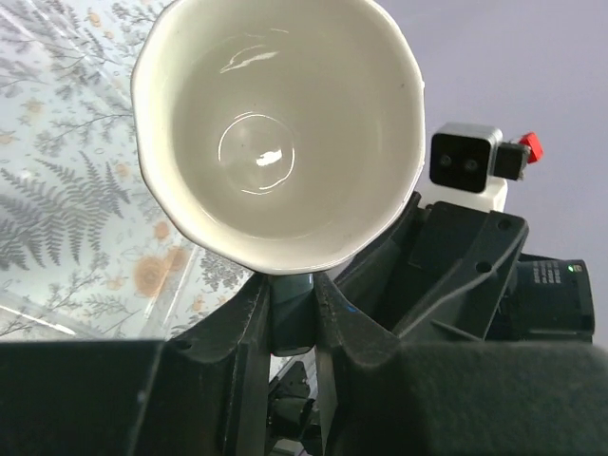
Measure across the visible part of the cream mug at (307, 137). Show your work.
Actual span ~ 8.0 cm
Endpoints: (137, 137), (424, 137)
Span in pixels = 424 - 137 = 287 px
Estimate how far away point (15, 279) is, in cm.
30.7
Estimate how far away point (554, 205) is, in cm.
57.3
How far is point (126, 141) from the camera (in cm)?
41.1
